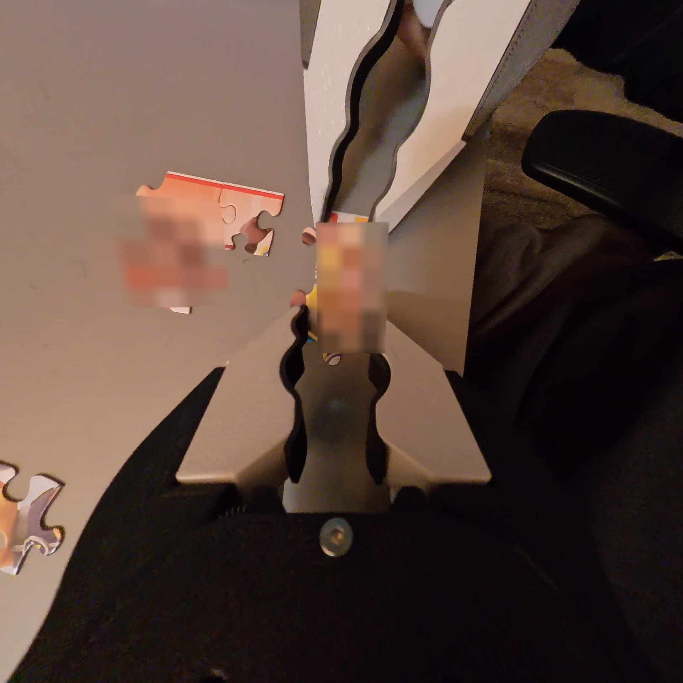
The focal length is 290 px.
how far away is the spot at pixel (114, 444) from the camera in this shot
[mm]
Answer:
roughly 136 millimetres
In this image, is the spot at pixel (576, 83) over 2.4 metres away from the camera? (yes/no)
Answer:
no
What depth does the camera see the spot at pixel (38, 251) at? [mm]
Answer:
roughly 149 millimetres
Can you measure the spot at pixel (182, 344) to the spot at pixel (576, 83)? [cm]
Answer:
roughly 169.3 centimetres
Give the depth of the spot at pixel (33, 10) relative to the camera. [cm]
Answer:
roughly 17.3 centimetres
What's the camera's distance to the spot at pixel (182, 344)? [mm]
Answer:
roughly 147 millimetres
